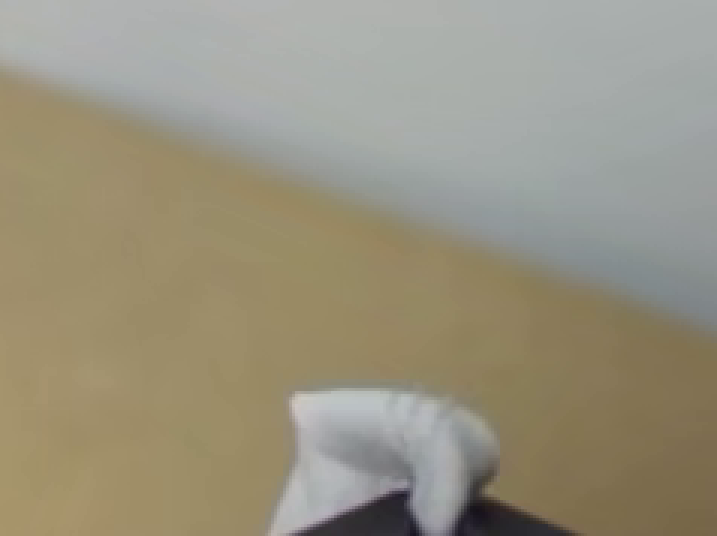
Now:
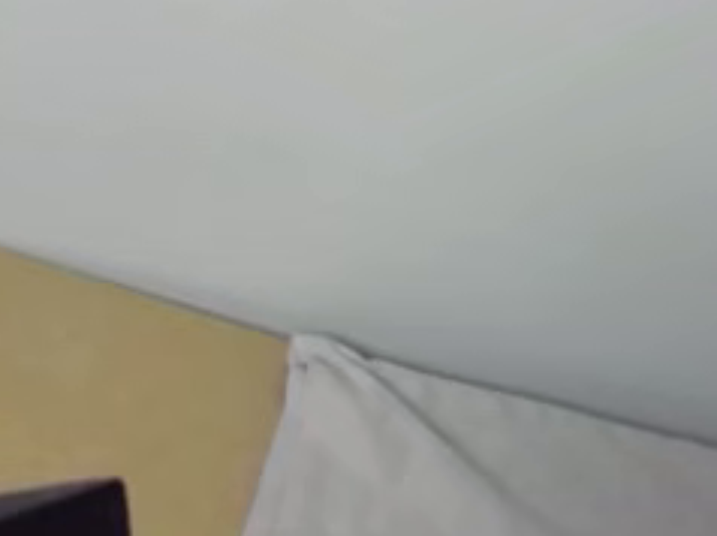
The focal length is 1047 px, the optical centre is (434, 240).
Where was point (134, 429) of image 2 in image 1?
[148, 268]
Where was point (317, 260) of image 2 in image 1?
[372, 103]
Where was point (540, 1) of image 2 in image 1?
out of view
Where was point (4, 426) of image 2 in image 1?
out of view
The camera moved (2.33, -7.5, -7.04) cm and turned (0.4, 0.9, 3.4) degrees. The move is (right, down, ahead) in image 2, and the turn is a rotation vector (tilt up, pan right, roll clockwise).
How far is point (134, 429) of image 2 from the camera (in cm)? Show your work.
Same point in image 1: (148, 268)
Lens distortion: too large to triangulate
Depth by eye ≈ 52.5 cm
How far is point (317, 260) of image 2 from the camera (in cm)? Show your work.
Same point in image 1: (372, 103)
Lens distortion: small
With the camera's turn undone = (372, 103) rotated by (-0.4, -0.9, -3.4) degrees = (348, 115)
Disparity in y = 115 - 260 = -145 px
Pixels from centre = 115 - 240 = -125 px
Depth = (focal length · move down - pixels from centre · move ahead) / disparity = (1047 · (-7.5) - (-125) · (-7.04)) / (-145) = (-7852.5 - 880) / (-145) = -8732.5 / (-145) = 60.2 cm
